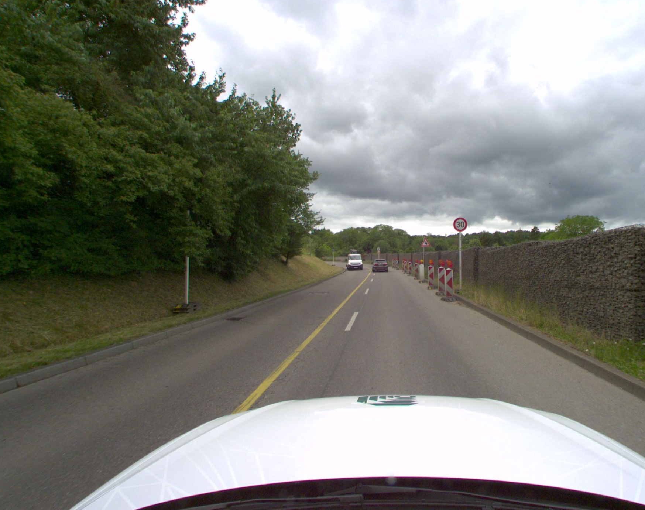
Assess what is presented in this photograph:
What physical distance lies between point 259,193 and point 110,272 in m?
6.18

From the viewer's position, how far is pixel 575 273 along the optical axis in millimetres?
6568

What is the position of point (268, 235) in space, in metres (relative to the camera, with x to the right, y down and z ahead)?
(-2.54, -0.99, 18.79)

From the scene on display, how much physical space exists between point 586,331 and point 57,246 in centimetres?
1108

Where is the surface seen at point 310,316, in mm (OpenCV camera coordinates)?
(-269, 1755, 10538)

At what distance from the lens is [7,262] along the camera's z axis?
25.8ft

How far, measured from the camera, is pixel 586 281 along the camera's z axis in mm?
6180

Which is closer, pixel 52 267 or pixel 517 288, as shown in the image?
pixel 52 267

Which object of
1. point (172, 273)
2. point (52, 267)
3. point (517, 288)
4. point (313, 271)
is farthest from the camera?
point (313, 271)

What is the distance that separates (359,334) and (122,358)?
414cm

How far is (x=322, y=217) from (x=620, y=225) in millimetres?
21738

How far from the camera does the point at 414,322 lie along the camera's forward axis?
8728 millimetres

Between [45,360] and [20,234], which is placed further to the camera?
[20,234]

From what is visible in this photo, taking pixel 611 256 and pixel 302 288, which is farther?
pixel 302 288

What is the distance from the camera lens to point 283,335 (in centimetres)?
785

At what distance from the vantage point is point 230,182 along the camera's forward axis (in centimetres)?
1149

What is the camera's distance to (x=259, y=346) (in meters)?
6.82

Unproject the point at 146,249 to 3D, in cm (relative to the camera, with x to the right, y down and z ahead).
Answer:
(-490, -15, 1124)

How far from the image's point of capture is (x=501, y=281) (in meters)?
11.1

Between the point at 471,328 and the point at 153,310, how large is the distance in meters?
8.34

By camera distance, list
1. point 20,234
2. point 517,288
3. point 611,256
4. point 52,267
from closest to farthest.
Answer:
1. point 611,256
2. point 20,234
3. point 52,267
4. point 517,288

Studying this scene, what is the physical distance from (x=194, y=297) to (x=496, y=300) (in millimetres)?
9782

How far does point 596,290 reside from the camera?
5858 millimetres
